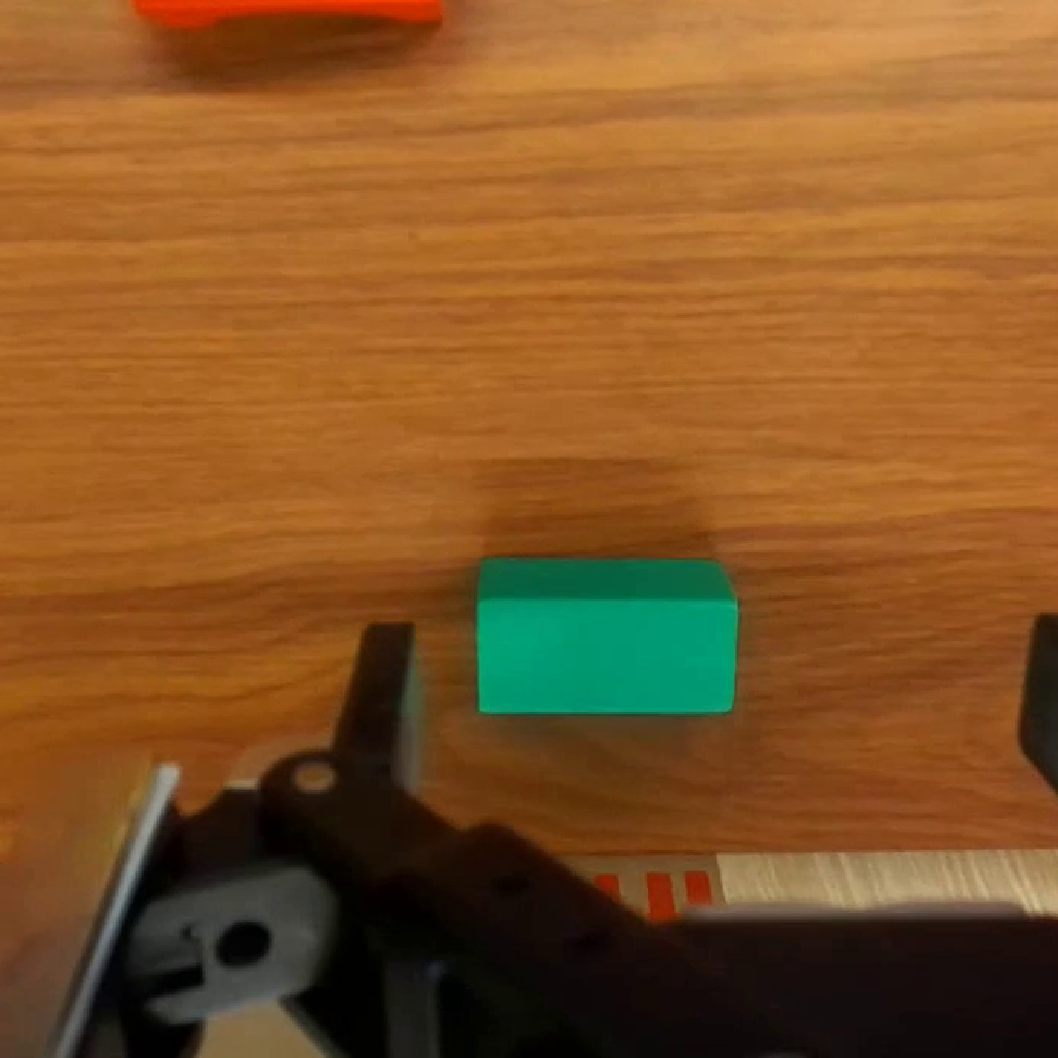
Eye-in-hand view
Prompt: Report the depth value at the green block.
A: 7 in
B: 10 in
C: 4 in
D: 3 in
Response: B

